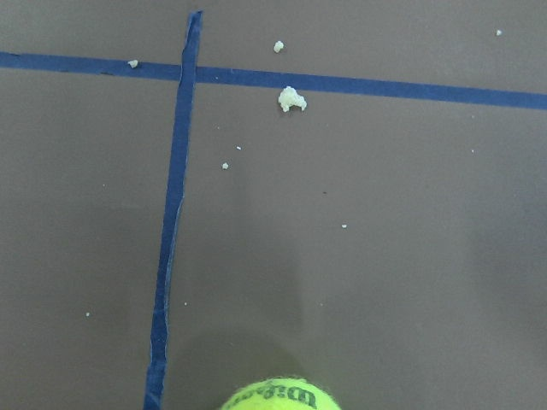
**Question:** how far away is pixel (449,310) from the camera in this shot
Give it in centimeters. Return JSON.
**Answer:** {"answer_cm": 22.1}

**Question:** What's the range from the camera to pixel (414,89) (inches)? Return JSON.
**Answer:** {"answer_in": 9.3}

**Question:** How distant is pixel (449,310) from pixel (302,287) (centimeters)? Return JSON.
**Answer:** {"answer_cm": 8.2}

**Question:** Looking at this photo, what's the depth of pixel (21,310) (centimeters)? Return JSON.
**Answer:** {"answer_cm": 21.6}

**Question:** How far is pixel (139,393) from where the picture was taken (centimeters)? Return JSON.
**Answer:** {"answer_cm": 21.1}

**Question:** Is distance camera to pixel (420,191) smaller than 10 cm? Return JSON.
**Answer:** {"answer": false}

